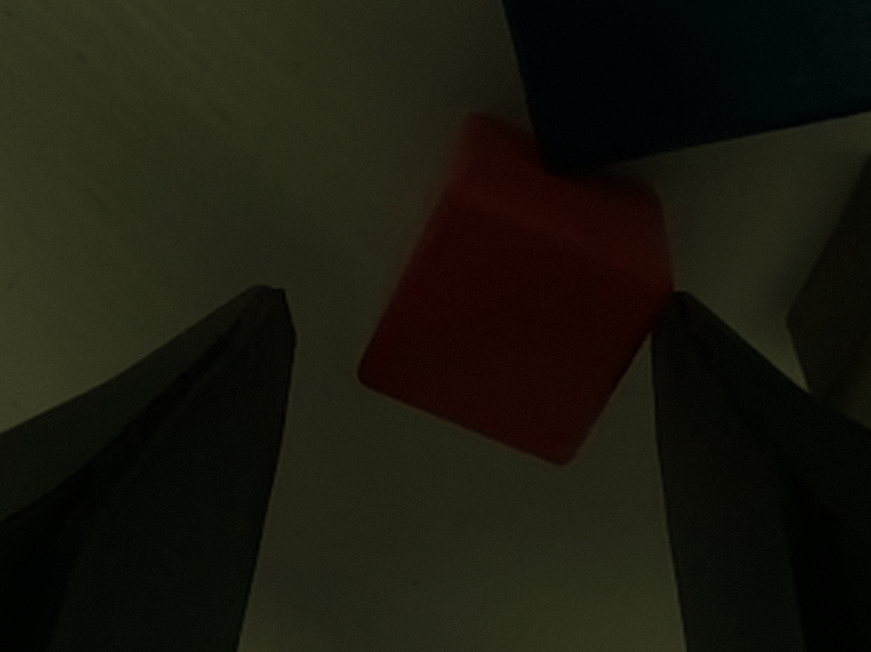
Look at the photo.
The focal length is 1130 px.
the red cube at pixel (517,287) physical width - 0.029 meters.
